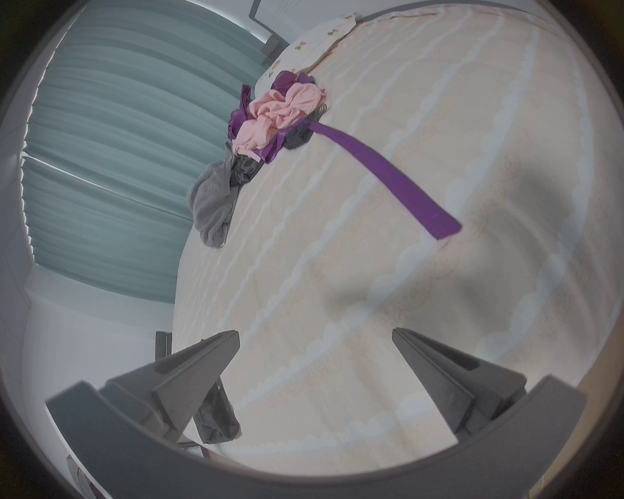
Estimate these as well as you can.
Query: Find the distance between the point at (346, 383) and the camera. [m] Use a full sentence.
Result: From where the picture was taken, the point at (346, 383) is about 0.108 metres away.
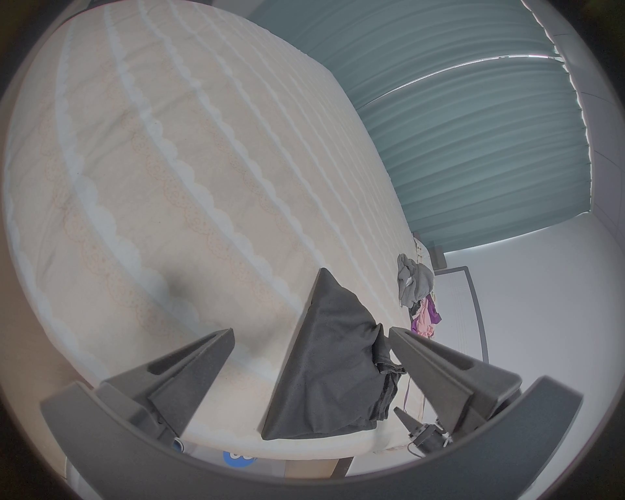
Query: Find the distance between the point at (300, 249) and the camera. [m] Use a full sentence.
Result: From where the picture was taken, the point at (300, 249) is about 0.211 metres away.
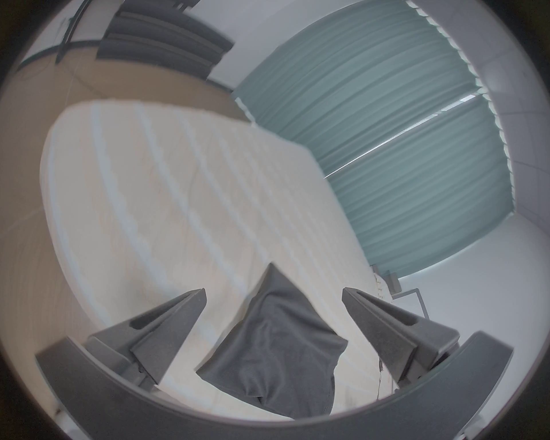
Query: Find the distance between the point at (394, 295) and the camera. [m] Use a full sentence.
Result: From where the picture was taken, the point at (394, 295) is about 1.404 metres away.
